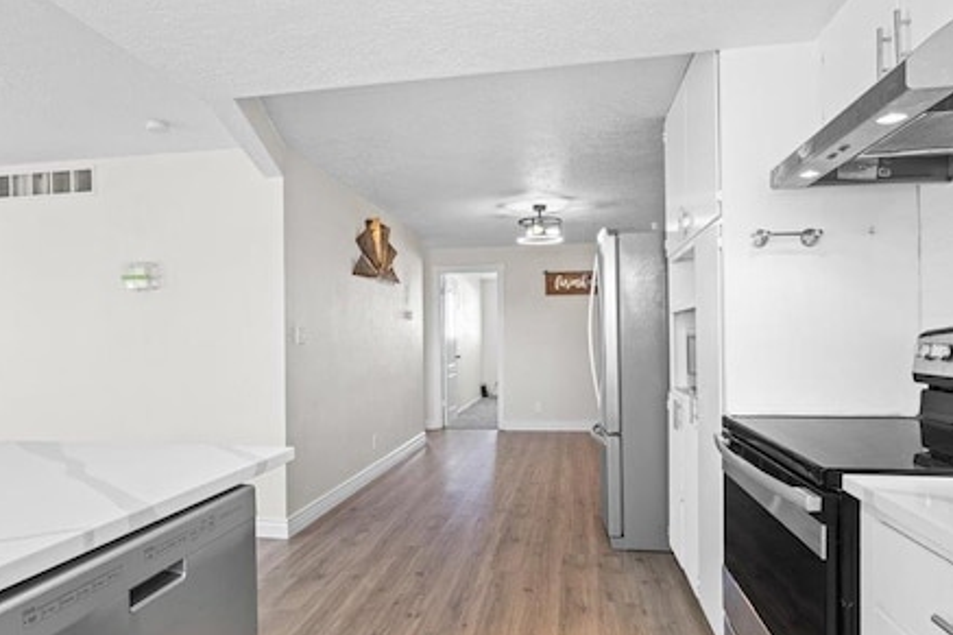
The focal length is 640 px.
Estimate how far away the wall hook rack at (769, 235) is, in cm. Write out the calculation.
Edge pixels: (750, 238), (822, 237)
Physical size ≈ 23.9 cm
Apparent size = √((822 - 750)² + (238 - 237)²) = 72 px
Distance = focal length · physical size / apparent size = 640 · 23.9 / 72 = 212.4 cm
